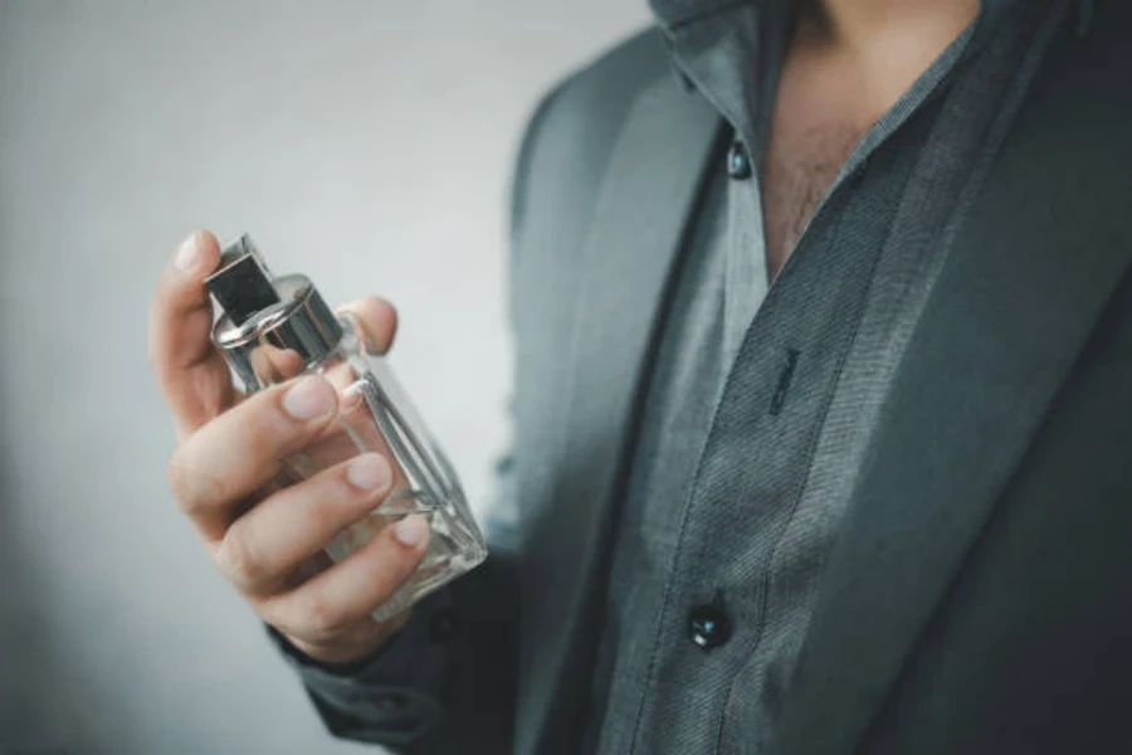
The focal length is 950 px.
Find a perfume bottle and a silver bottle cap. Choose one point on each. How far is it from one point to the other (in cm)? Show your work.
Perfume bottle: pixel (364, 420), depth: about 28.6 cm
Silver bottle cap: pixel (268, 318), depth: about 25.5 cm
Gap in the image plane: about 3.5 cm
Depth gap = 28.6 - 25.5 = 3.1 cm
Total distance = sqrt(gap in the image plane^2 + depth gap^2) = sqrt(3.5^2 + 3.1^2) = 4.7 cm
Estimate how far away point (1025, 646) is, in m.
0.263
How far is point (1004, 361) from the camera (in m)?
0.260
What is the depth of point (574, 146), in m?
0.417
